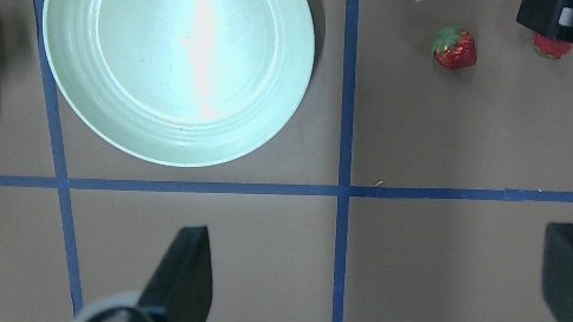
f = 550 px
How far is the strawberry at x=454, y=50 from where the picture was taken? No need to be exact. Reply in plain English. Looks like 41cm.
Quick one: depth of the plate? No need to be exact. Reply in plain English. Somewhere near 42cm.
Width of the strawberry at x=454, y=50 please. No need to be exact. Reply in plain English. Maybe 3cm.
